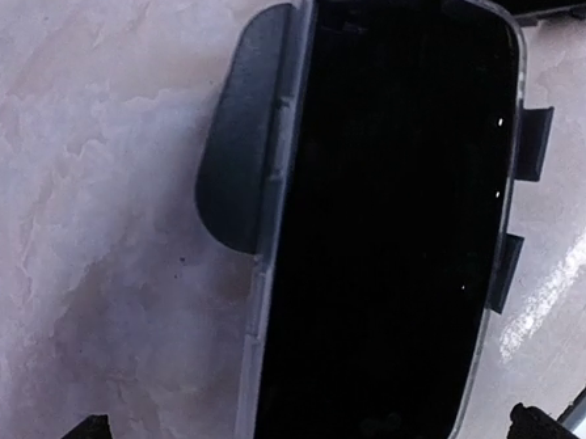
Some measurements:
How far is pixel x=155, y=110 from where the picture was taken in m?
0.19

What's the straight distance from pixel x=418, y=39 over to pixel x=485, y=350 in m?
0.11

Which is more close to camera, pixel x=485, y=350 or pixel x=133, y=215?
pixel x=485, y=350

I'd like the distance from the camera to pixel x=418, y=39. (Unit: m)
0.11

Estimate how far from the lens pixel x=1, y=286 is. (Unit: m)
0.21

What depth would a depth sensor at the camera report for pixel x=122, y=135 in m?
0.20

